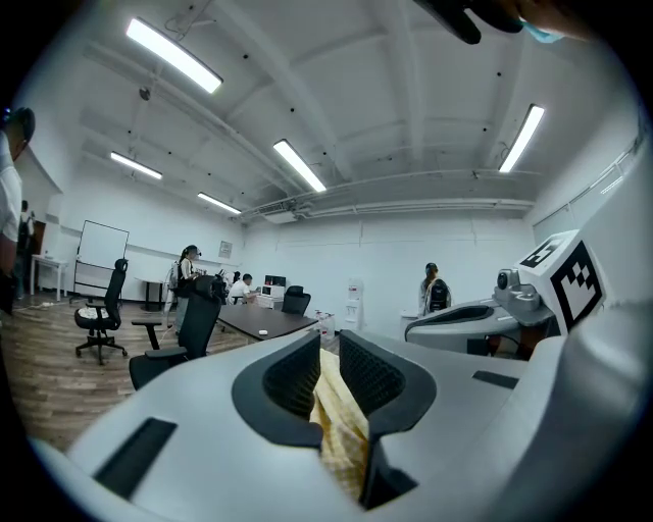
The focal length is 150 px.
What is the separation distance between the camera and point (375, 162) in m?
3.154

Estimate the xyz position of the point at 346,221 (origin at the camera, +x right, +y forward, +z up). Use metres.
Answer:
(0.527, 4.153, 1.034)

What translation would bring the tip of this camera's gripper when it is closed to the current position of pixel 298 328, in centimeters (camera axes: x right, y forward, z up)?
(-28.8, 129.5, -62.6)

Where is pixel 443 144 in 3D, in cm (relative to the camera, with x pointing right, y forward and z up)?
(235.2, 223.5, 233.7)

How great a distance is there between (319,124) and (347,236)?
2636 millimetres

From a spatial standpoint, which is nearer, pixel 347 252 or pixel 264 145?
pixel 264 145

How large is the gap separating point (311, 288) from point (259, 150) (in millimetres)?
3630

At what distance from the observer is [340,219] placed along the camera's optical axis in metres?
4.240

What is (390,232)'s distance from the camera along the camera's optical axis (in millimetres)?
3592

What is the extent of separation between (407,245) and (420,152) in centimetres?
212.6

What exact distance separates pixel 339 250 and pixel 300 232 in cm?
146.2

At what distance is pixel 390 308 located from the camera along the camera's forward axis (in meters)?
3.281

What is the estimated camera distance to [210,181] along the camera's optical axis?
11.501 feet

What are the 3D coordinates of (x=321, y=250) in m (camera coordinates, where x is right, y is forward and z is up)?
(-0.151, 4.294, 0.248)

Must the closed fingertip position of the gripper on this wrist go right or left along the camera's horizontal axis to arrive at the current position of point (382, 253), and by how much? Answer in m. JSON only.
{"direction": "right", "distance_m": 1.316}

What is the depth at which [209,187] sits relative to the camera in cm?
370.6

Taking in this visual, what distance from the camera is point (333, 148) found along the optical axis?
2.728 meters

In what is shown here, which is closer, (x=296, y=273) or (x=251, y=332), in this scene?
(x=251, y=332)

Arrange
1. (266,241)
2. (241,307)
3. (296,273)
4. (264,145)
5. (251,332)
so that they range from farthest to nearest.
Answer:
(266,241)
(296,273)
(264,145)
(241,307)
(251,332)

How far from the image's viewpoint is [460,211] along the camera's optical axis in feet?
9.519

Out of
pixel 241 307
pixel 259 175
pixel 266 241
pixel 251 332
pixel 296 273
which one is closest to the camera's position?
pixel 251 332

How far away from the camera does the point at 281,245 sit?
4.987m

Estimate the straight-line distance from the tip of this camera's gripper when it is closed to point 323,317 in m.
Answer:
3.487

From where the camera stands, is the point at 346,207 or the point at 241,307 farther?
the point at 346,207

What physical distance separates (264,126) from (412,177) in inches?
135.24

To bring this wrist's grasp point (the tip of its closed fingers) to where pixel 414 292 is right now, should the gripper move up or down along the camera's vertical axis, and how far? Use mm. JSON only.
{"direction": "down", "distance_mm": 685}

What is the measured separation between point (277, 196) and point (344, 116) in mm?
3069
